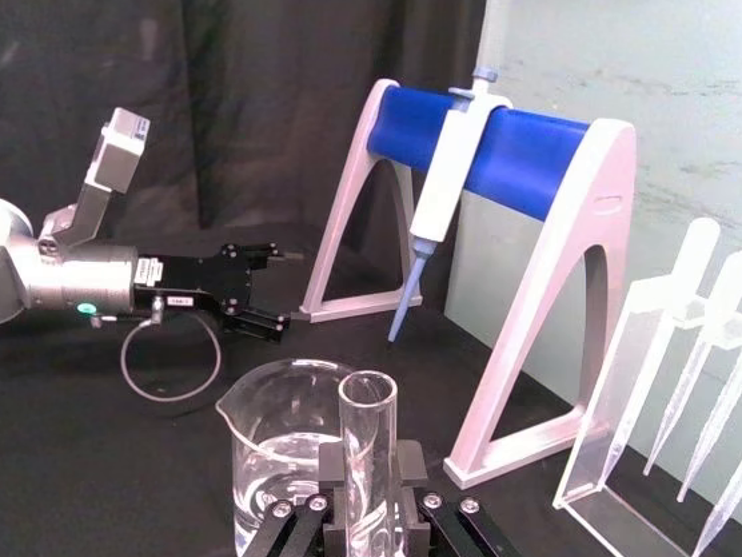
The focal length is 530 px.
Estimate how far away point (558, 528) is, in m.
0.38
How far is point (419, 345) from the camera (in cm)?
61.0
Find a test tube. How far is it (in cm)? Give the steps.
Pixel: (367, 392)
Opposite edges: (344, 468), (394, 468)
Size in pixels = 394 - 344 = 50 px
Real size ~ 1.3 cm
Depth = focal length * real size / size in pixels = 530 * 1.3 / 50 = 13.8 cm
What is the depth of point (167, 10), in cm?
72.7
